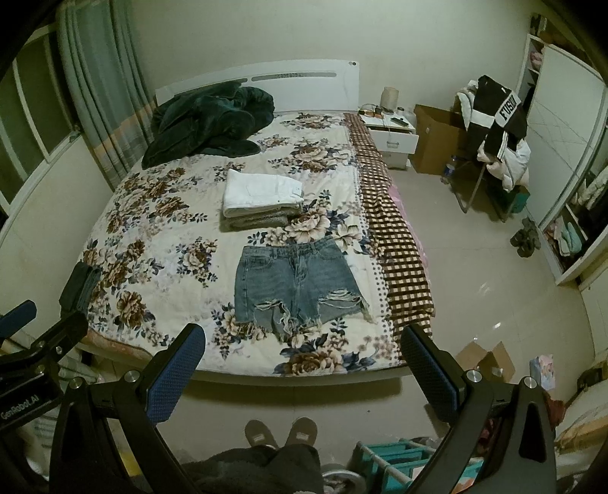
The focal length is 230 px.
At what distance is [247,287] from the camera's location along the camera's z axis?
2.726 ft

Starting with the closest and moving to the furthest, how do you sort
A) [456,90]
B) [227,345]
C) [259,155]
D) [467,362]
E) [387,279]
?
[227,345]
[387,279]
[467,362]
[259,155]
[456,90]

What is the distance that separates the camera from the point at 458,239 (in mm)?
1552

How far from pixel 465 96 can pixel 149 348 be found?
103.94 inches

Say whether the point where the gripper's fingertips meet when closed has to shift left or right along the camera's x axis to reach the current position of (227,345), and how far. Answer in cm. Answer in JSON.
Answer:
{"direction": "left", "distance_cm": 25.7}

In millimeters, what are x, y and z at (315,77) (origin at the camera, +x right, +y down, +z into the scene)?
(125, -1567, 1589)

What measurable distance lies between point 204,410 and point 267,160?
1.450 metres

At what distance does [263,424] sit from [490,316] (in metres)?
1.545

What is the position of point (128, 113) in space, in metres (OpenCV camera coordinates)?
(-1.536, -1.272, 1.337)

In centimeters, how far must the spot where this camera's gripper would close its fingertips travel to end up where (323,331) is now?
66.8

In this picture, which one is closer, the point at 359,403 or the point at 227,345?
the point at 227,345

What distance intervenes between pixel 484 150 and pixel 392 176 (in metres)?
0.932

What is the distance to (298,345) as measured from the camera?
73.7cm

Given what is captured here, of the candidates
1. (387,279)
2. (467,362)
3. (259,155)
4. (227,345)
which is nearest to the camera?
(227,345)

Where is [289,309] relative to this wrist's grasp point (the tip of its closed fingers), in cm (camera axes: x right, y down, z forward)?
(-4.3, 14.0, 65.4)

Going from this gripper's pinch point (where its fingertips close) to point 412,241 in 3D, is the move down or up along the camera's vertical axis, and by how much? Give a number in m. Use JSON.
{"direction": "up", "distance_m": 0.104}

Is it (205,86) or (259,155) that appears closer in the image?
(259,155)

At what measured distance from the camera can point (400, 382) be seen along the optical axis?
1.012 meters

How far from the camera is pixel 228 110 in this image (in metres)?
1.278

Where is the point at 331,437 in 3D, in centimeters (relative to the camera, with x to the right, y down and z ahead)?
(14.7, 87.7, 88.2)

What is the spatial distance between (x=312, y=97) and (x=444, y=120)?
1.438 m

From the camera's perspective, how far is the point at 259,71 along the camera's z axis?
5.044 ft

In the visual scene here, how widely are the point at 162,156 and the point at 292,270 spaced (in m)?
1.337

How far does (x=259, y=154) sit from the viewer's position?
53.42 inches

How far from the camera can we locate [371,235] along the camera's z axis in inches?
36.57

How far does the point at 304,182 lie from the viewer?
3.765ft

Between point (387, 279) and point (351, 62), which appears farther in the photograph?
point (351, 62)
